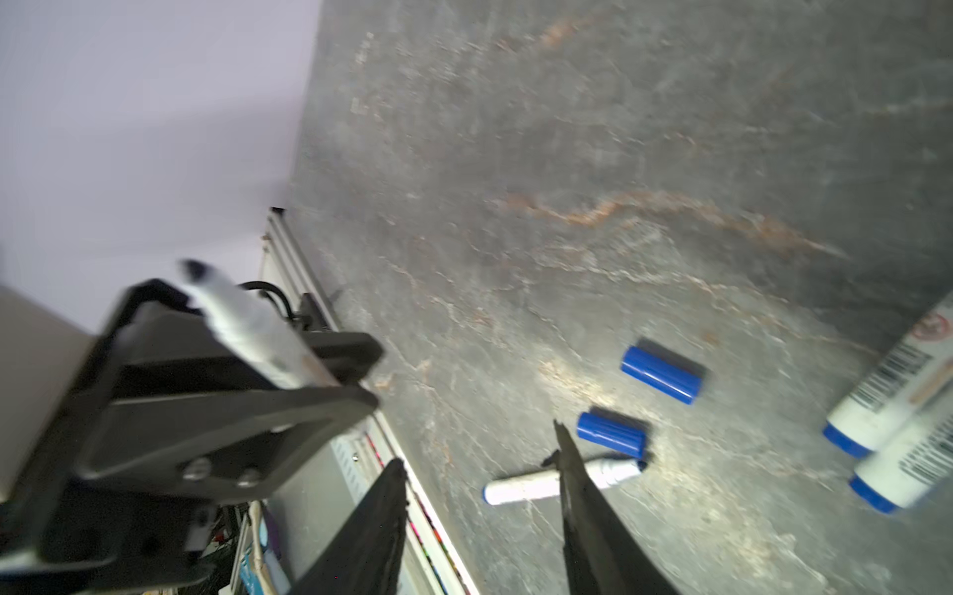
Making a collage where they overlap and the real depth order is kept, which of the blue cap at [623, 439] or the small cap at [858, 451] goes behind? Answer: the blue cap
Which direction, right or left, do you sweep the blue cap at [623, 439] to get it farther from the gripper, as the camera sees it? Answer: right
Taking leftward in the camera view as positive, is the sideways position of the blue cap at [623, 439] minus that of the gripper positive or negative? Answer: negative
